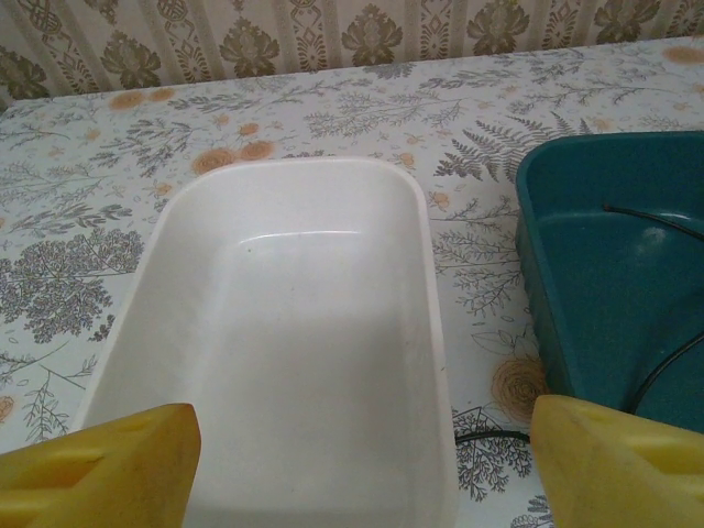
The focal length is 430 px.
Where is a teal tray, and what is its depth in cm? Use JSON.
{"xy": [616, 275], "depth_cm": 28.2}
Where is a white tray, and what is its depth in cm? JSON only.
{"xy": [297, 330], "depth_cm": 27.7}
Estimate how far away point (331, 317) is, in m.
0.281
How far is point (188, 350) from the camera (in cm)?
26.4
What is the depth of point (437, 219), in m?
0.331
